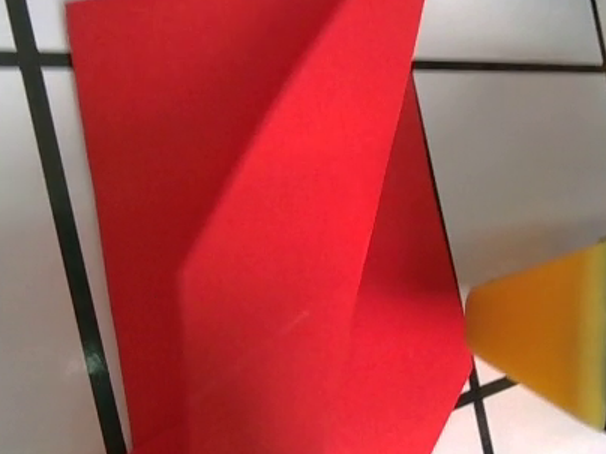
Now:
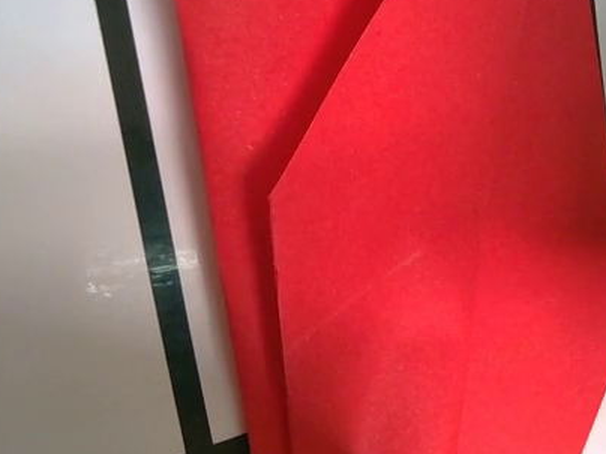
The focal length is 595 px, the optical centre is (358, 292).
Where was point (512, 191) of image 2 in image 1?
[368, 317]
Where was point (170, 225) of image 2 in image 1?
[109, 371]
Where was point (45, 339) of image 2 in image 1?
[28, 451]
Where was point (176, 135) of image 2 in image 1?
[112, 314]
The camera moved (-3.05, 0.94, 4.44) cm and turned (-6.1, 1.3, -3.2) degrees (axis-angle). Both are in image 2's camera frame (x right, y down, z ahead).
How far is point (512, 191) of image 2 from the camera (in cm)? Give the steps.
Match in image 1: (368, 317)
Lens distortion: small
With the camera's turn undone = (368, 317) rotated by (6.1, -1.3, 3.2) degrees = (355, 254)
Parallax in x = 355 - 512 = -157 px
Pixels from centre = 355 - 358 = -3 px
Depth = (focal length * move right - pixels from centre * move ahead) / parallax = (595 * (-3.05) - (-3) * 4.44) / (-157) = (-1814.75 - (-13.32)) / (-157) = -1801.43 / (-157) = 11.5 cm
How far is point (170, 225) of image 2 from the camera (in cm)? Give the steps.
Match in image 1: (109, 371)
Lens distortion: small
With the camera's turn undone = (109, 371) rotated by (6.1, -1.3, 3.2) degrees = (93, 293)
Parallax in x = 93 - 170 = -77 px
Pixels from centre = 93 - 358 = -265 px
Depth = (focal length * move right - pixels from centre * move ahead) / parallax = (595 * (-3.05) - (-265) * 4.44) / (-77) = (-1814.75 - (-1176.6)) / (-77) = -638.15 / (-77) = 8.3 cm
